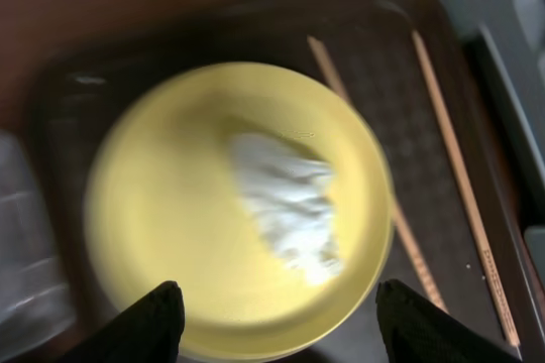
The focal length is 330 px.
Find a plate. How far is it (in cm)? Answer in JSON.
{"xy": [172, 231], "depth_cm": 21.0}
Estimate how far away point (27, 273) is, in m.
0.196
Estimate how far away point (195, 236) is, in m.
0.212
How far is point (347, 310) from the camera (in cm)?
21.3
